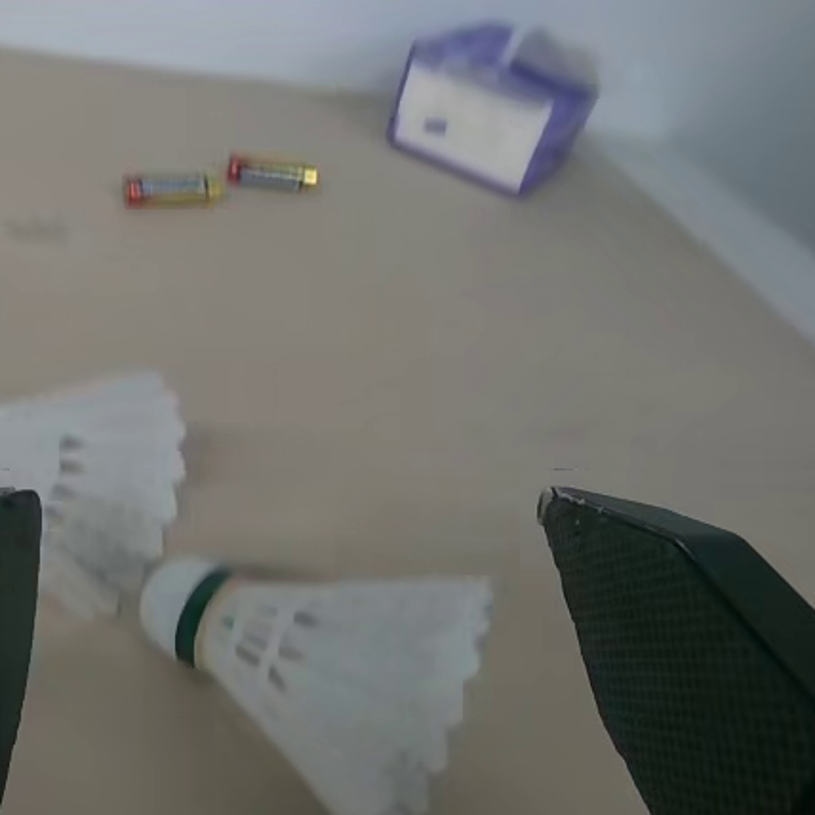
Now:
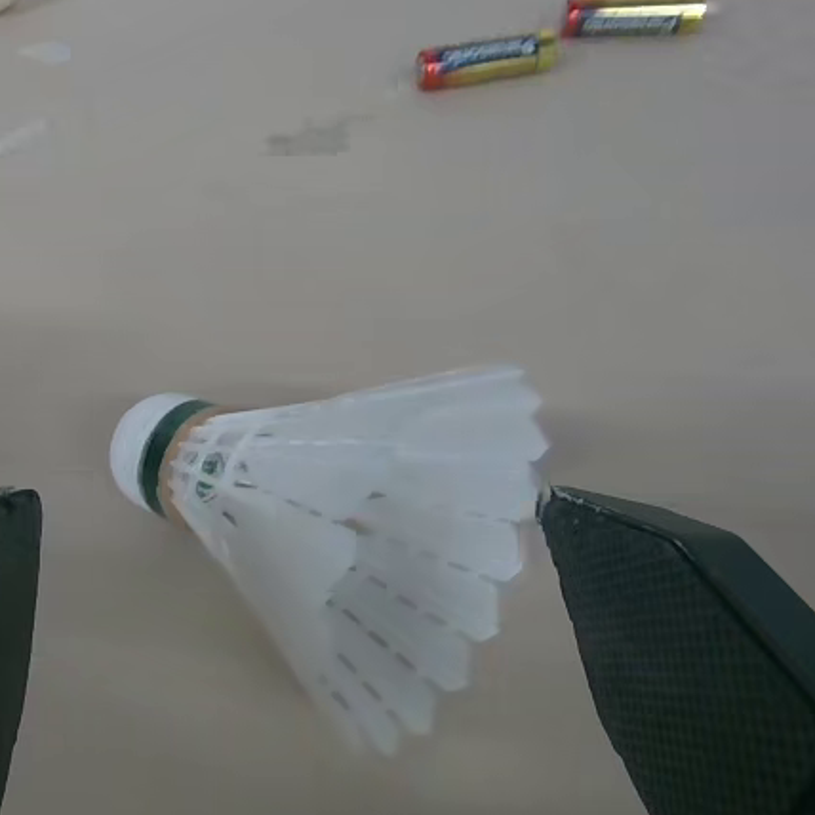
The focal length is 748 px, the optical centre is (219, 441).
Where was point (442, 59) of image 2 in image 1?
[141, 184]
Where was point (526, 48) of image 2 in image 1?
[199, 184]
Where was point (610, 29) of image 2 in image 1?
[259, 179]
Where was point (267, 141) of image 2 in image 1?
[6, 229]
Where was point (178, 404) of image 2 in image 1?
out of view
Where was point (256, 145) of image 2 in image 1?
out of view
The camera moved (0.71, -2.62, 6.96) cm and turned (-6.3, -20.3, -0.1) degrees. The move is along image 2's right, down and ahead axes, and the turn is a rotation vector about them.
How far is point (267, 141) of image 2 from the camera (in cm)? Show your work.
In image 1: (6, 229)
Lens distortion: small
With the camera's turn undone = (6, 229) rotated by (6.3, 20.3, 0.1) degrees = (275, 146)
Parallax in x = 275 - 267 = 8 px, too small to triangulate
Estimated depth ≈ 24.4 cm
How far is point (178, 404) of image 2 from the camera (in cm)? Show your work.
In image 1: out of view, so can't triangulate
Estimated depth ≈ 15.4 cm
